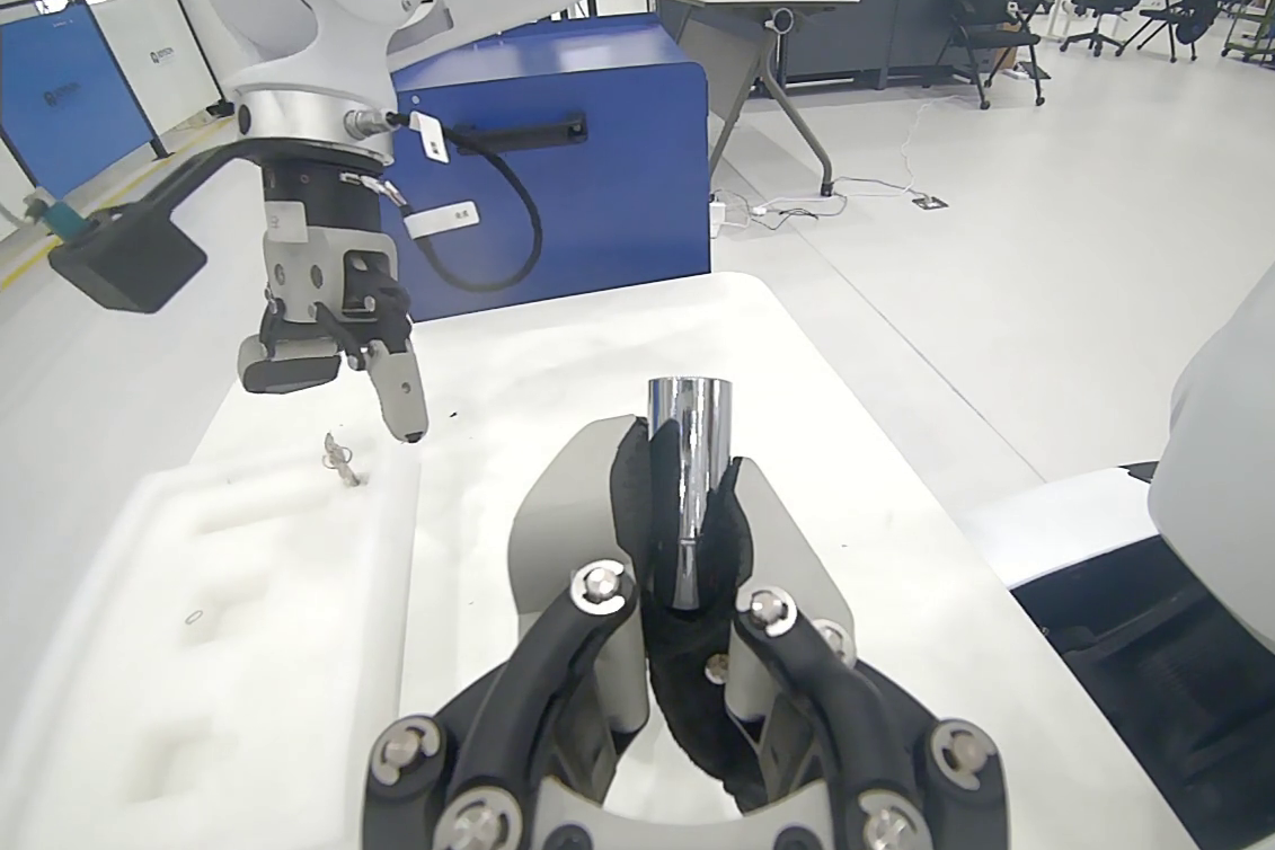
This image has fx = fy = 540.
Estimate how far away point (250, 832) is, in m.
0.229
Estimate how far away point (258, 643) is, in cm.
30.3
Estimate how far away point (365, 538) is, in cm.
35.4
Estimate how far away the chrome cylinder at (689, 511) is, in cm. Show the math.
Physical size ~ 5.2 cm
Endpoints: (689, 377), (689, 609)
Apparent size = 609 - 377 = 232 px
Depth = focal length * physical size / apparent size = 540 * 5.2 / 232 = 12.1 cm
